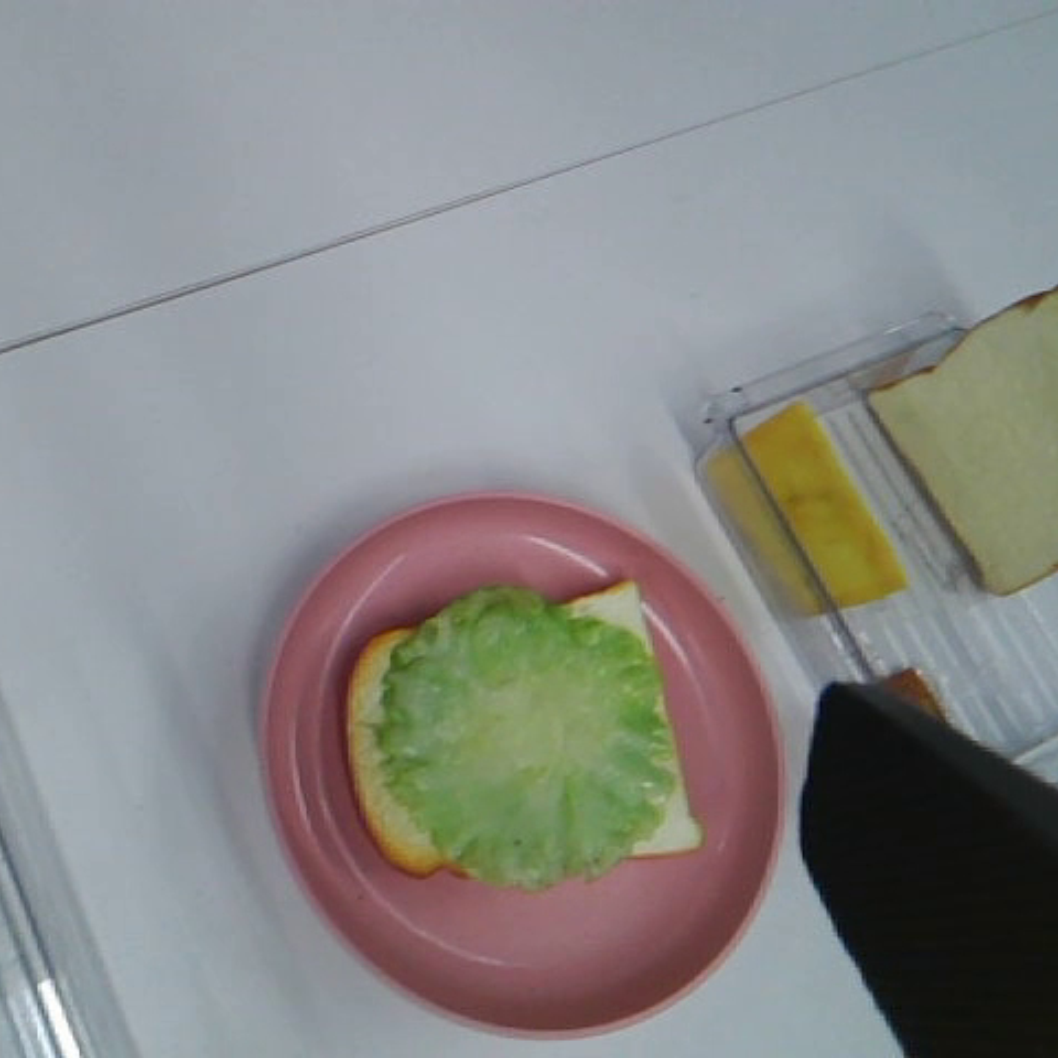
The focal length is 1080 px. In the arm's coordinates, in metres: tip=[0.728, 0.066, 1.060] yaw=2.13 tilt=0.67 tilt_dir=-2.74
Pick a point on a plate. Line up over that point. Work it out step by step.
Plate: pixel (576, 957)
Where the gripper would land: (241, 803)
Error right in the image ≈ 0.131 m
Error up in the image ≈ -0.055 m
Image right, in the arm's axes = (cos(yaw), sin(yaw)) = (cos(2.13), sin(2.13)) = (-0.531, 0.848)
Image up, in the arm's axes = (-sin(yaw), cos(yaw)) = (-0.848, -0.531)
Move = error right × image right + error up × image up = 0.131 × (-0.531, 0.848) + (-0.055) × (-0.848, -0.531) = (-0.023, 0.140) m
New position = tip + move = (0.728, 0.066) + (-0.023, 0.140) = (0.705, 0.206) m
Distance to move = √((-0.023)² + 0.140²) = 0.142 m
Lined up to begin with (within 0.02 m)? 0.142 ≥ 0.02, so no
